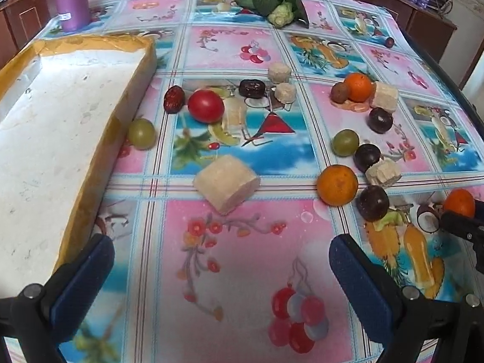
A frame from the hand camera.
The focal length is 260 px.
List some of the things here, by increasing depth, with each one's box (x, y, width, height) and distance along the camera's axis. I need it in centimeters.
beige food chunk: [193, 155, 68, 61]; 16.2 cm
dark purple grape: [356, 186, 34, 36]; 16.8 cm
beige food chunk: [365, 158, 37, 30]; 17.8 cm
dark purple grape: [353, 143, 28, 30]; 19.9 cm
green grape: [127, 118, 29, 32]; 20.3 cm
green grape: [332, 129, 27, 28]; 20.6 cm
red tomato: [188, 89, 37, 35]; 21.8 cm
dark purple grape: [367, 107, 26, 27]; 23.0 cm
dried red date: [163, 85, 22, 29]; 23.5 cm
beige food chunk: [371, 82, 27, 31]; 24.5 cm
beige food chunk: [274, 83, 22, 21]; 24.8 cm
beige food chunk: [268, 62, 23, 22]; 26.2 cm

